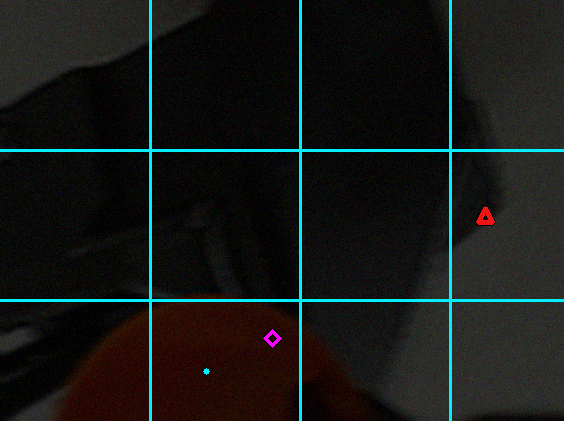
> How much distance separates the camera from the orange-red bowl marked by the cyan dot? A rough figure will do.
I'd say 159 mm.
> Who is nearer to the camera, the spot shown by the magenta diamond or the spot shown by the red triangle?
Closer: the spot shown by the magenta diamond
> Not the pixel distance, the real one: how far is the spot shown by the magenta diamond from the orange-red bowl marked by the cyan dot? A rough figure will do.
The distance is about 36 mm.
